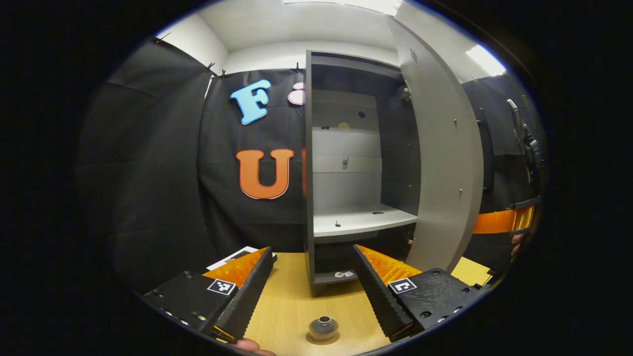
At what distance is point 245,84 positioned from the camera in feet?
2.594

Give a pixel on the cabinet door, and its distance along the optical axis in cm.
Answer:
[442, 163], 32.7 cm

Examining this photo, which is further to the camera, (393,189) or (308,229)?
(393,189)

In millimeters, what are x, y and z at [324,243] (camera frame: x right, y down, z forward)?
(44, 325, 658)

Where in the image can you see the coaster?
(326, 342)

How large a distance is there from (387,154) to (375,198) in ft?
0.759

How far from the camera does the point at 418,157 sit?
1.400 ft

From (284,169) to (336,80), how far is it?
552 mm

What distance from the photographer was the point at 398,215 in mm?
464

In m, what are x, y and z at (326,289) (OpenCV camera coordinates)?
(0.045, 0.484, 0.469)

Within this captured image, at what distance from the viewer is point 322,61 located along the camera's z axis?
14.60 inches

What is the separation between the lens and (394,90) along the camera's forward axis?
492mm

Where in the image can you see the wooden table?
(292,311)

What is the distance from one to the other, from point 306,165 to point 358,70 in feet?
1.402

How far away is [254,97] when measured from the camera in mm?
803

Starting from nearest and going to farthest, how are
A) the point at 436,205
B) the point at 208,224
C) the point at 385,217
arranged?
the point at 436,205 < the point at 385,217 < the point at 208,224

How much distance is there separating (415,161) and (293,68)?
102.7 centimetres

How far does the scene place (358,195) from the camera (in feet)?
2.174

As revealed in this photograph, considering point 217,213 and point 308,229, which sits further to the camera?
point 217,213

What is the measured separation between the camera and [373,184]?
2.204 feet
